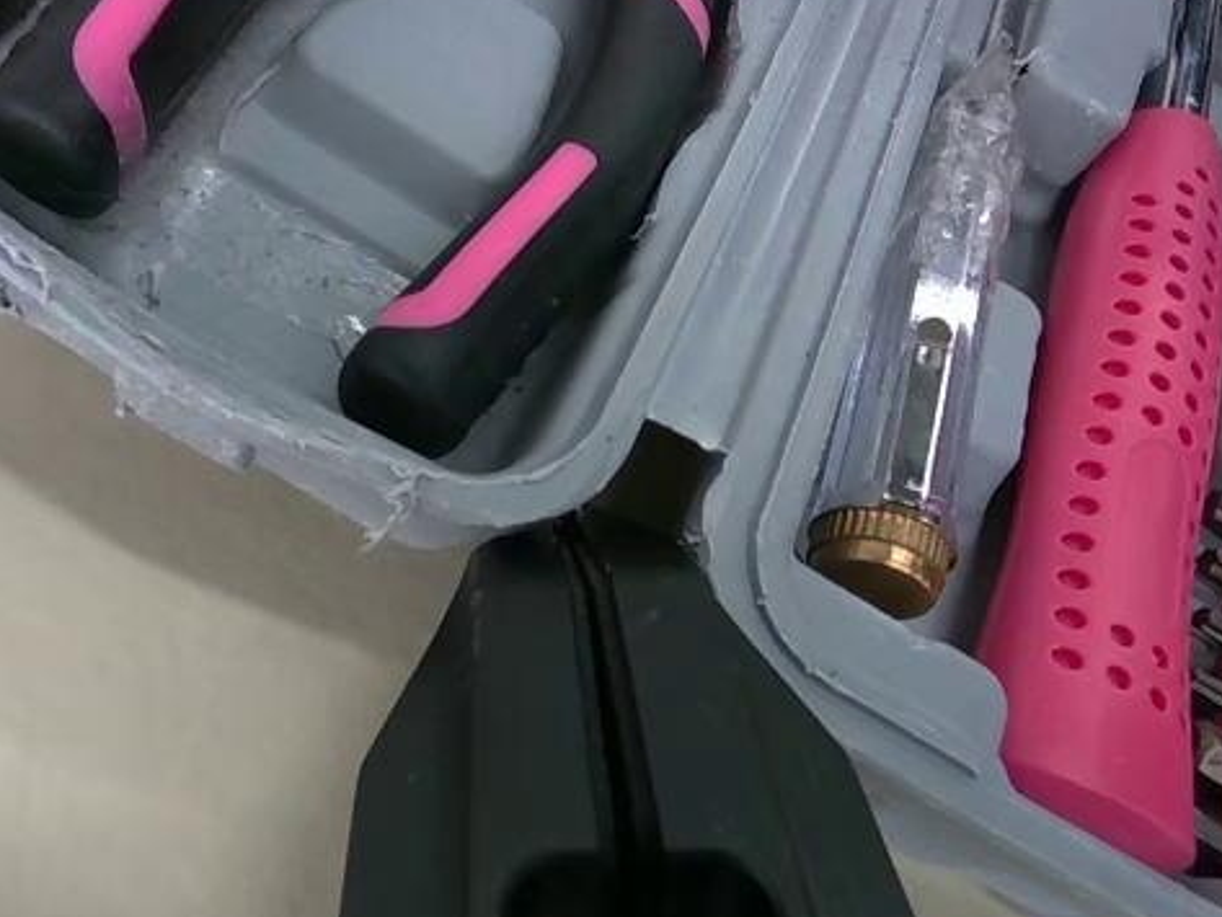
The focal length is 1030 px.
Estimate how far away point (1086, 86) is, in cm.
12.7
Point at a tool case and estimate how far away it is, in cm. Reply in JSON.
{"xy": [373, 104], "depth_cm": 10.1}
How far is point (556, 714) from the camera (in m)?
0.064
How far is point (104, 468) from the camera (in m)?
0.095
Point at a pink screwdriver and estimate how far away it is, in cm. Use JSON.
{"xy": [1086, 647], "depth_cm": 9.6}
